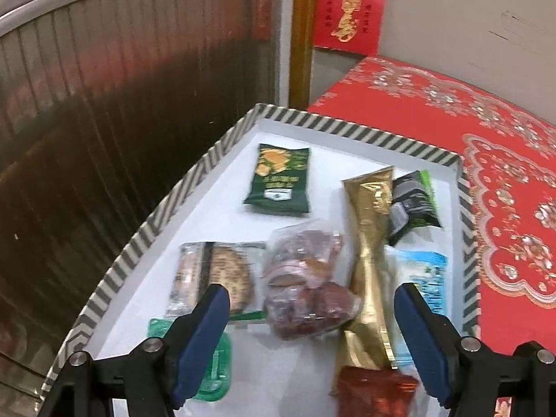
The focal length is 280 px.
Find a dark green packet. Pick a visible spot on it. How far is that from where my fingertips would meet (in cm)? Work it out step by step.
Where the fingertips would meet: at (310, 287), depth ≈ 13.1 cm
Dark green packet: at (278, 190), depth ≈ 23.2 cm
Forward = object depth - fingertip depth = 23.2 - 13.1 = 10.1 cm
Right of the fingertips ≈ -2.7 cm
Down from the fingertips ≈ -5.3 cm
Total distance = sqrt(forward^2 + right^2 + down^2) = sqrt(10.1^2 + (-2.7)^2 + (-5.3)^2) = 11.7 cm
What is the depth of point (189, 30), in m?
0.350
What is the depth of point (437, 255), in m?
0.191
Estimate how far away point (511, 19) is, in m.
0.421
